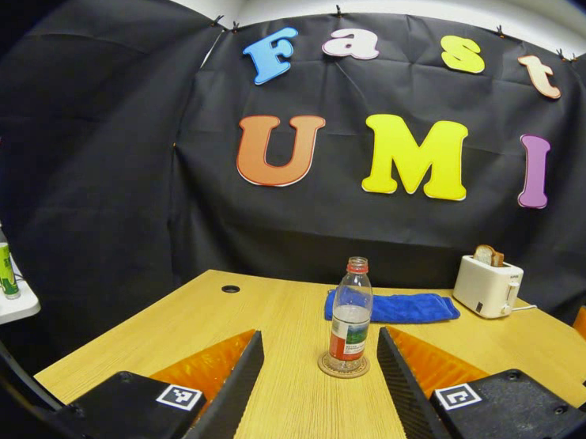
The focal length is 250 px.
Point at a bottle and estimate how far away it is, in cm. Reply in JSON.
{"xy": [353, 294], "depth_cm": 31.9}
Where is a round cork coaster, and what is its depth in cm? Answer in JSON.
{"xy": [361, 369], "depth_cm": 34.3}
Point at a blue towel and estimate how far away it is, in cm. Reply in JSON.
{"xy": [402, 308], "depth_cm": 54.7}
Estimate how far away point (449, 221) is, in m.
0.705
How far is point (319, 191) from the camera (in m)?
0.733
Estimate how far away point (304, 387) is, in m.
0.297
